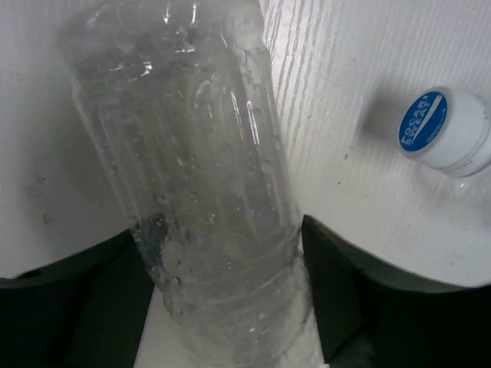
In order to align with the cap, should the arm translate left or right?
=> right
